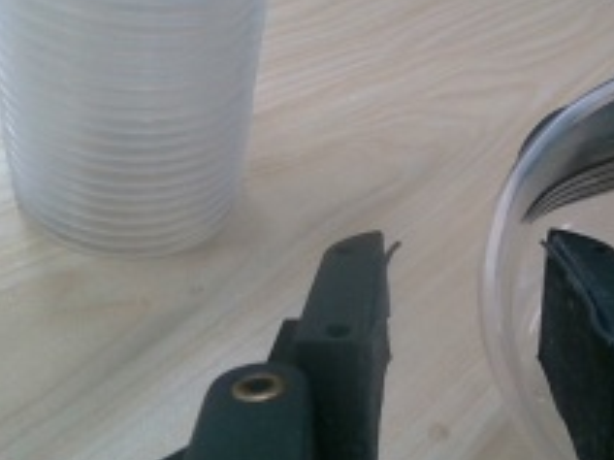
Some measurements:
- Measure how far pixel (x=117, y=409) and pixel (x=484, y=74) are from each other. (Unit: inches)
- 9.8 inches
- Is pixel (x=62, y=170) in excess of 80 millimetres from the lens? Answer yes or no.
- Yes
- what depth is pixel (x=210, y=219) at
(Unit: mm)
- 213 millimetres
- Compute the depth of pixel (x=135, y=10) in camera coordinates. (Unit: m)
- 0.151 metres
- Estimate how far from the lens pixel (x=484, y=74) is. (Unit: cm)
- 33.0 centimetres
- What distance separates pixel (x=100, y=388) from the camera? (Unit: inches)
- 6.9 inches
